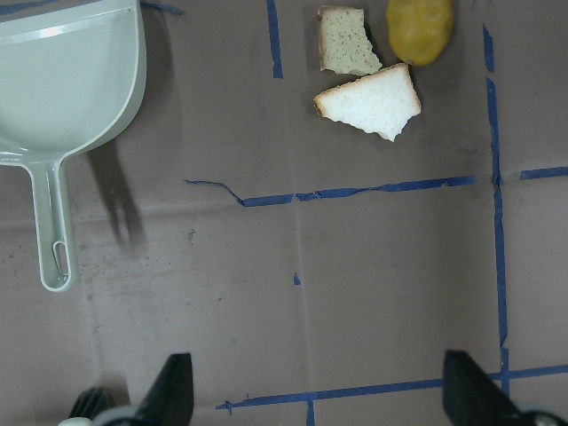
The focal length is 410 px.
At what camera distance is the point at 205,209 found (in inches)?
18.62

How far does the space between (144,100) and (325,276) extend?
286 mm

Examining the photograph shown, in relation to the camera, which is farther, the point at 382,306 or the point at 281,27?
the point at 382,306

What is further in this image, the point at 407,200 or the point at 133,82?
the point at 407,200

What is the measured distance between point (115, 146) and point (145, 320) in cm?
20.4

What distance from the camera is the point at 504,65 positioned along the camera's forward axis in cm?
46.1

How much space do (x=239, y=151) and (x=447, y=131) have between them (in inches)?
9.34

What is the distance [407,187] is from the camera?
0.474 m

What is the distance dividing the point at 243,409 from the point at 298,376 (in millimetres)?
78

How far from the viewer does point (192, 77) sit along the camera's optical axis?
1.504 feet

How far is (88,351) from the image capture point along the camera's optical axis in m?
0.487

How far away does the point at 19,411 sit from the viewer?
49.4 centimetres

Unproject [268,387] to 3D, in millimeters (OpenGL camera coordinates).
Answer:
(-21, -209, -494)

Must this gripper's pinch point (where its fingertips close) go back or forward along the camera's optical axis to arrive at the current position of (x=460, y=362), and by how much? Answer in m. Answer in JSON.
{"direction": "back", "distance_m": 0.026}

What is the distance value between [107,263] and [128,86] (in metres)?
0.201

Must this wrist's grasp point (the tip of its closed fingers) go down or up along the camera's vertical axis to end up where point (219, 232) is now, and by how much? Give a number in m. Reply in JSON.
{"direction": "up", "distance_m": 0.036}

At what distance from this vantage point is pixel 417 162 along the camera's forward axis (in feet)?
1.545

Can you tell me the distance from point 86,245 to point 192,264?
4.85 inches

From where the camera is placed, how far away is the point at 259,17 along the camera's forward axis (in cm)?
45.3

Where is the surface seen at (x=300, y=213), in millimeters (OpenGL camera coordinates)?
(17, 0, -475)

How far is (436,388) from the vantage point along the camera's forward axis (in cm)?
49.7

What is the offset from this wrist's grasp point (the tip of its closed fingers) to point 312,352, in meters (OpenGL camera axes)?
(0.020, -0.108, -0.331)

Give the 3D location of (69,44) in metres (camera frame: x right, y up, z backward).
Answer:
(-0.236, 0.184, -0.450)

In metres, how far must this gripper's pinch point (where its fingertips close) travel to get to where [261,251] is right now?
0.321
